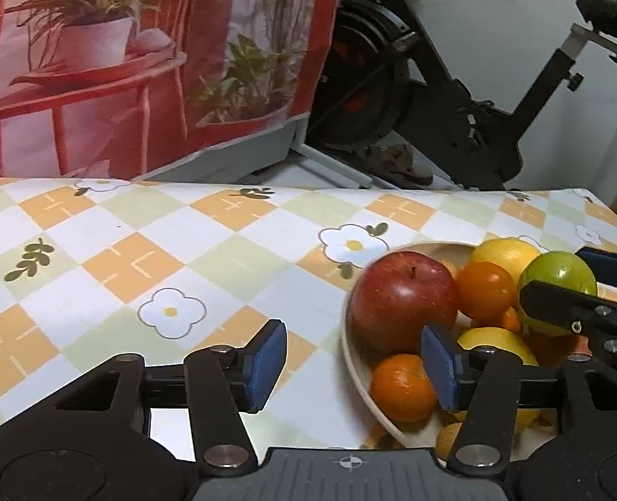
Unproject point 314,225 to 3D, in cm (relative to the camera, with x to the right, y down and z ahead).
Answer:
(0.5, -2.1, 35.4)

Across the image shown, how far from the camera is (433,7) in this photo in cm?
123.4

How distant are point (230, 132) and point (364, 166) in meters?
0.505

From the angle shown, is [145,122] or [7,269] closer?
[7,269]

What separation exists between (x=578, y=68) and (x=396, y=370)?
131.0cm

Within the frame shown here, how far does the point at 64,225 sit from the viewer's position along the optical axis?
0.973 ft

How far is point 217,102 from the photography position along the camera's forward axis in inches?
37.13

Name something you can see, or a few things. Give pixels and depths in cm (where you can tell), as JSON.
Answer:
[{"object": "red apple", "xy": [404, 303], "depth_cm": 21.4}, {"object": "small brown fruit", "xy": [449, 437]}, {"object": "cream plate", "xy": [364, 392], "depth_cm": 20.2}, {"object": "exercise bike", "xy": [464, 112]}, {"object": "printed backdrop", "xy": [104, 15], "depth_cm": 58.0}]

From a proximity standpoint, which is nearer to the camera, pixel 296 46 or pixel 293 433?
pixel 293 433

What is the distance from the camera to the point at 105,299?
0.252 m

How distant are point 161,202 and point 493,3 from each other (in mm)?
1283

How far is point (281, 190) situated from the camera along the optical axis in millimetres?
392

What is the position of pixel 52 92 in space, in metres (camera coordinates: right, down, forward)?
(-0.440, -0.257, 0.585)

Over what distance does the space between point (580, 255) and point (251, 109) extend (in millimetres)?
972

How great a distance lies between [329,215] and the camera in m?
0.369

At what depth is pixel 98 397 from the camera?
0.088m

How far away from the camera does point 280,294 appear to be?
0.285 metres

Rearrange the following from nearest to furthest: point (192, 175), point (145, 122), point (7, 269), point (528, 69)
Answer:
1. point (7, 269)
2. point (145, 122)
3. point (192, 175)
4. point (528, 69)
